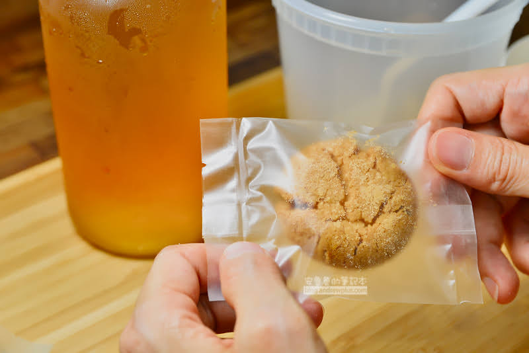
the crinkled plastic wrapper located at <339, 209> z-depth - 28.7cm
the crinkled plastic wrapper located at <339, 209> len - 9.3cm
